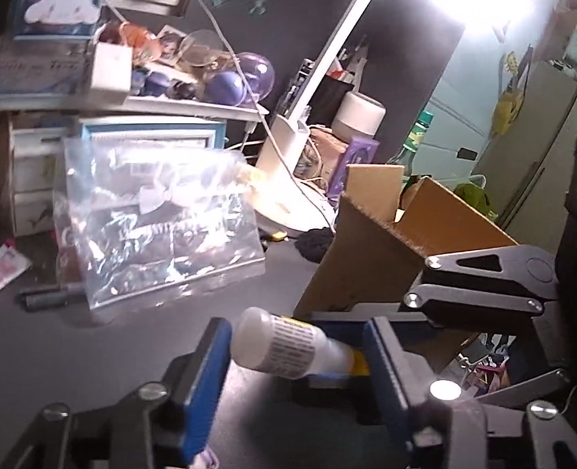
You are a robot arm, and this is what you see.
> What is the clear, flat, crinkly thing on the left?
A plastic bag
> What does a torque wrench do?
It tightens a bolt or nut to a set amount of torque.
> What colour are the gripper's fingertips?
Blue
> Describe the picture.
A robot gripper is at a small white-capped bottle over a dark desk, with a clear plastic bag, an open cardboard box and a cluttered shelf behind.
> Measure the straight-line distance from pixel x=496, y=275 to the desk at x=73, y=361. I need it in cm. Number only.
30.2
